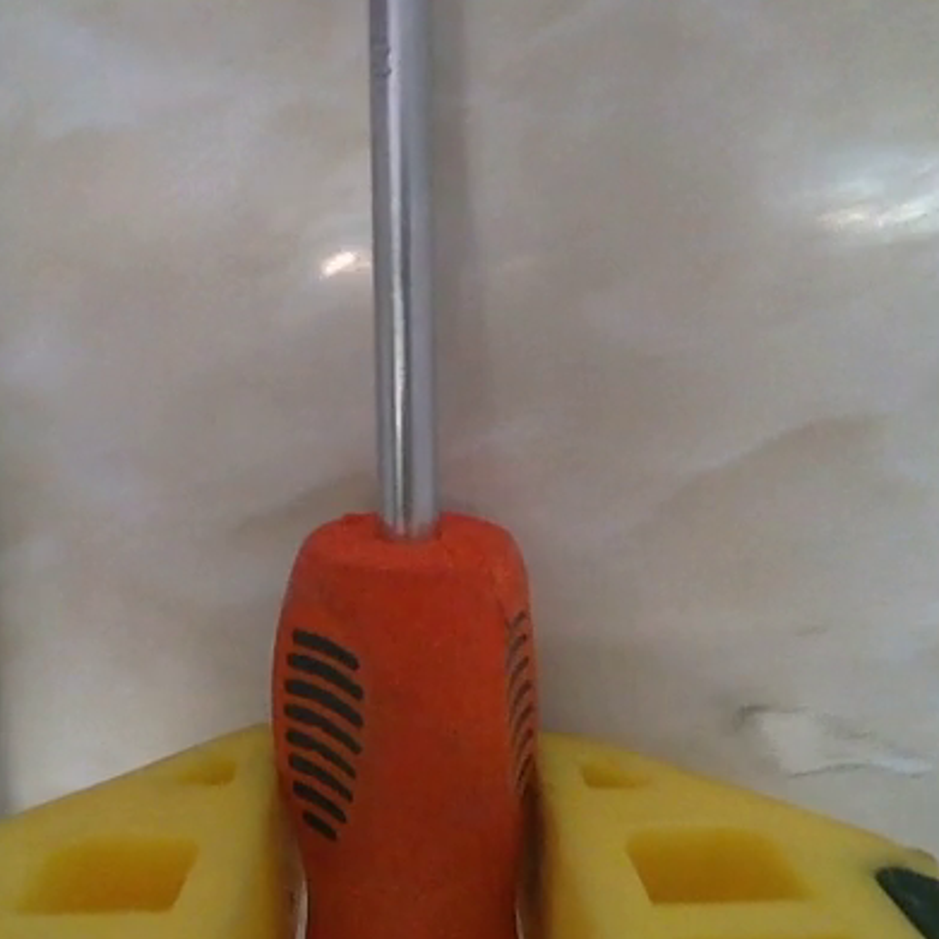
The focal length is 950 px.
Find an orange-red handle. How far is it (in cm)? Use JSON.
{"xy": [404, 659], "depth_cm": 7.1}
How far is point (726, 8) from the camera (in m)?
0.07
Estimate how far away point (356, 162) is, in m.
0.08
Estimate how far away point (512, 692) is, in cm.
7.4
